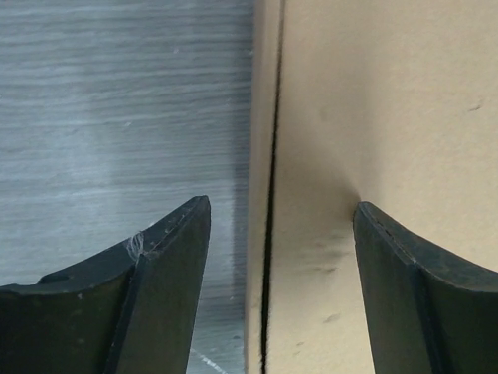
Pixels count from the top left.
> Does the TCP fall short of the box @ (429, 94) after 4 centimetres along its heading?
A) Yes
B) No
B
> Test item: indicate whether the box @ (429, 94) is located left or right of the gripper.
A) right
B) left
A
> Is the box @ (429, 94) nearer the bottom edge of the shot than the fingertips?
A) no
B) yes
A
